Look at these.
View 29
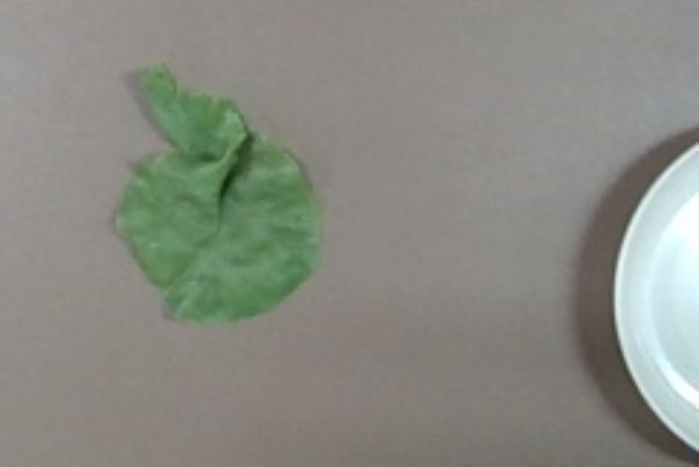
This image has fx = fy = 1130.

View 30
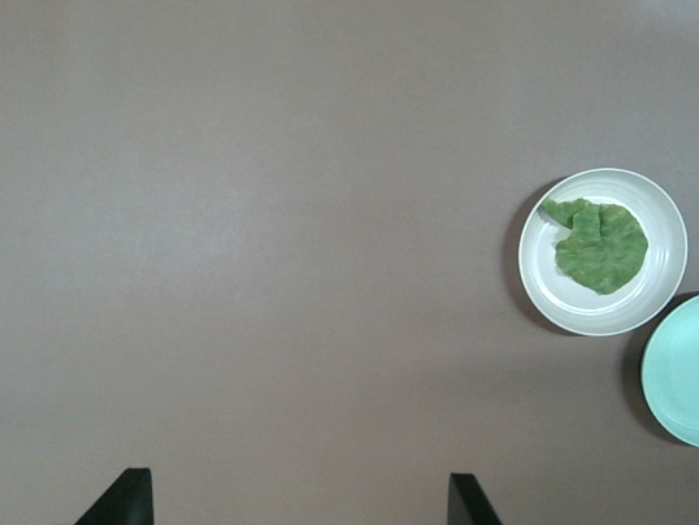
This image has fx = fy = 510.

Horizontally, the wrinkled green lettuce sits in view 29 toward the left.
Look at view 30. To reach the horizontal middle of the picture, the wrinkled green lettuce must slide left.
